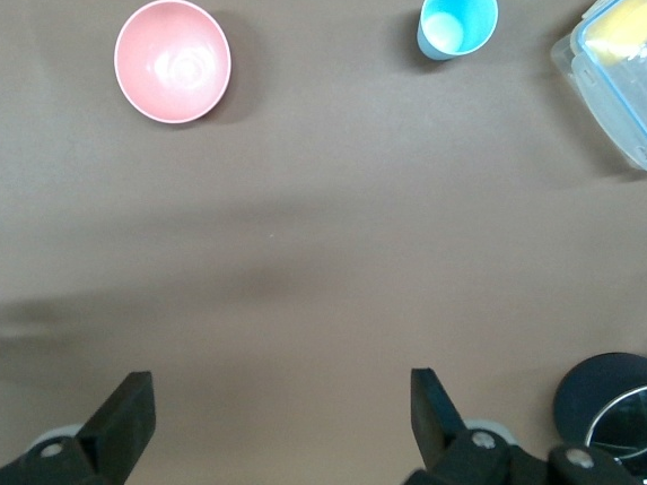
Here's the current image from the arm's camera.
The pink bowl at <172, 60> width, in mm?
136 mm.
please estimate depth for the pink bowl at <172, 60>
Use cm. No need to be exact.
53 cm.
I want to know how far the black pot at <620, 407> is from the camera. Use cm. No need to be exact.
52 cm.
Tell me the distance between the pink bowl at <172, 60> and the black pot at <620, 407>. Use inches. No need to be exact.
27 in.
